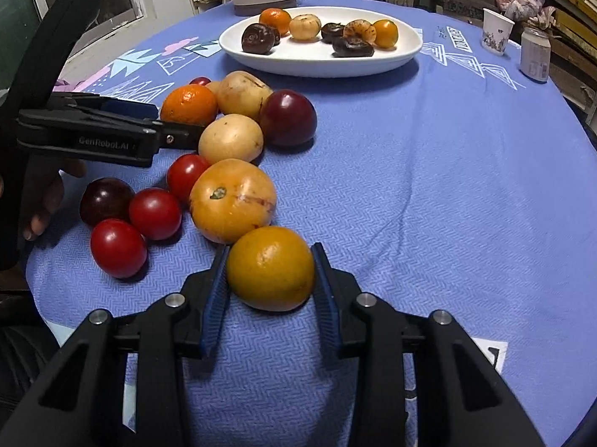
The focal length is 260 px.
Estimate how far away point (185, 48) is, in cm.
39.5
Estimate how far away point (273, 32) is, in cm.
27.8
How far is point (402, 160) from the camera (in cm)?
16.2
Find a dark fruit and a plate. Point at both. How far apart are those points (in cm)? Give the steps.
Dark fruit: at (288, 119), depth ≈ 16.2 cm
Plate: at (318, 67), depth ≈ 20.8 cm
Offset in the image plane ≈ 6.9 cm
Depth offset = 20.8 − 16.2 = 4.6 cm
Total distance = √(offset in the image plane² + depth offset²) = √(6.9² + 4.6²) = 8.3 cm
